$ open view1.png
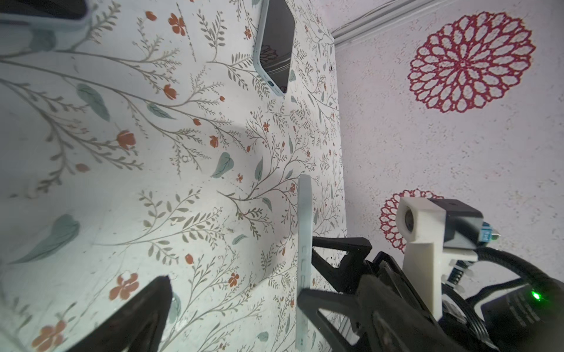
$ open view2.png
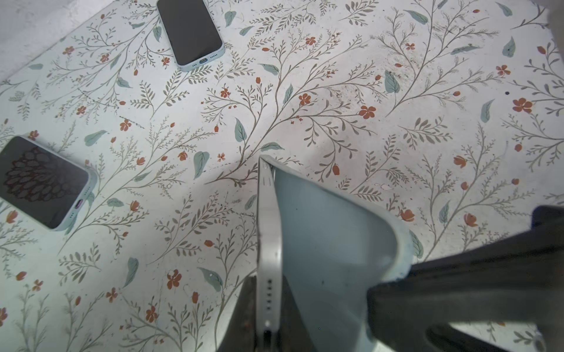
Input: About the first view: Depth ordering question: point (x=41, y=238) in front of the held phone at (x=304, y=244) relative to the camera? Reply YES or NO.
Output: YES
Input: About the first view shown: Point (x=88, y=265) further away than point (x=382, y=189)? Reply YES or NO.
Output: NO
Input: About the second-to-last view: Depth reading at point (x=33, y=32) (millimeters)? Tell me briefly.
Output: Maybe 108 mm.
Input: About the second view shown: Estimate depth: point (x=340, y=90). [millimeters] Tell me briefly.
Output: Estimated at 250 mm.
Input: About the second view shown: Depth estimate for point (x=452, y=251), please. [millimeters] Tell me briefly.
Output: I'd say 186 mm.
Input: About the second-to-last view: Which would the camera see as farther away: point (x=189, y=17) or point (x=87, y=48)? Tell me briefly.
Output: My answer is point (x=189, y=17).
